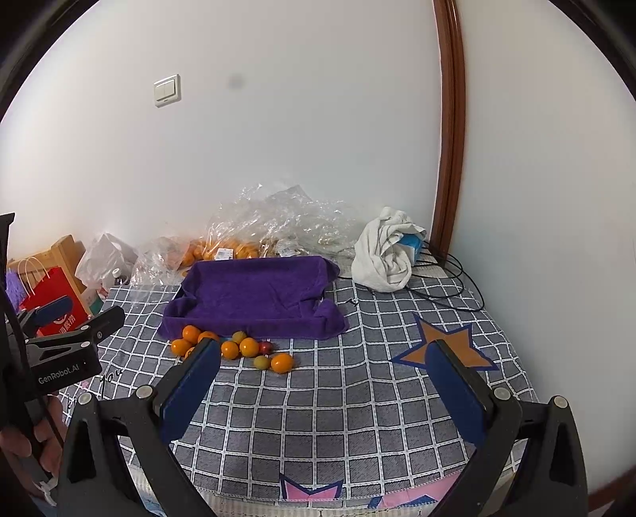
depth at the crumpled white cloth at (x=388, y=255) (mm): 537
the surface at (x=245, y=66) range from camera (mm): 457
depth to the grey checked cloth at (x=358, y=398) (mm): 317
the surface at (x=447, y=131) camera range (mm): 542
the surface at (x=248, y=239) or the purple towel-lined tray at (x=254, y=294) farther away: surface at (x=248, y=239)
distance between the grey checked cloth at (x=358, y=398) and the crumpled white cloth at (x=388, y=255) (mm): 324
